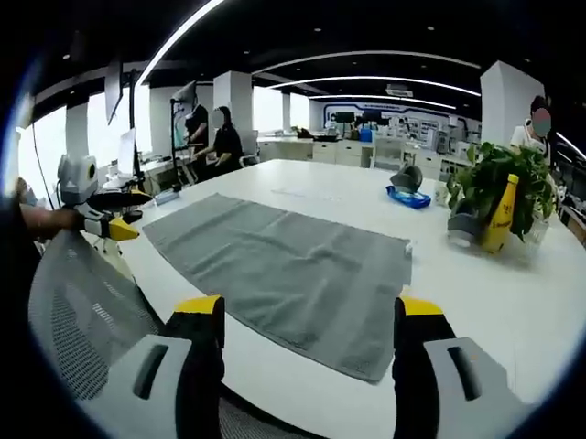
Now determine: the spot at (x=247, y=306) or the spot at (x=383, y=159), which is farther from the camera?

The spot at (x=383, y=159) is the farther one.

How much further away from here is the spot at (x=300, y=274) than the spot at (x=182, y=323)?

0.26 m, approximately.

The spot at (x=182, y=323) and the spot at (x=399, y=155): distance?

It comes to 2.99 m.

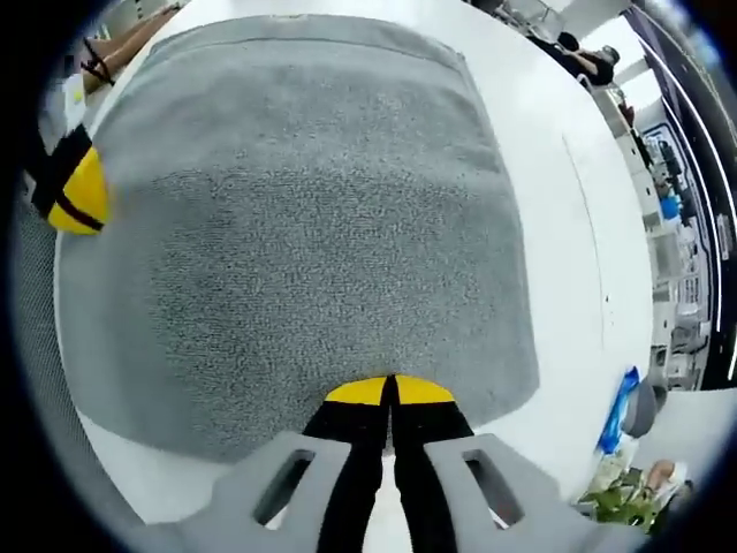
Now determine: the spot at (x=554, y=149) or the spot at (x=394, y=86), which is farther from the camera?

The spot at (x=554, y=149) is the farther one.

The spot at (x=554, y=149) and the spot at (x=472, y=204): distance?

It comes to 0.19 m.

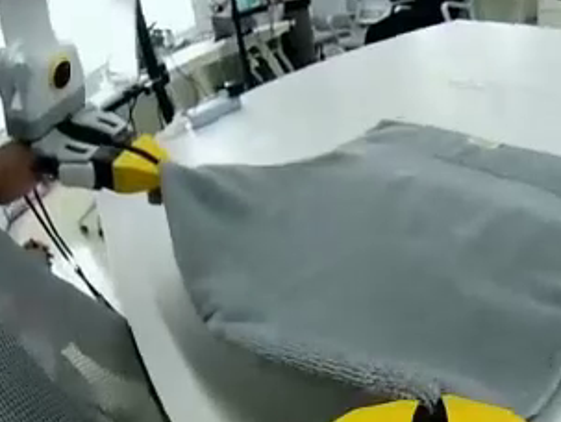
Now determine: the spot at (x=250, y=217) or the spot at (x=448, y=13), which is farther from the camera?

The spot at (x=448, y=13) is the farther one.

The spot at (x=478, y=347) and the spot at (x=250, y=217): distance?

It comes to 0.19 m.

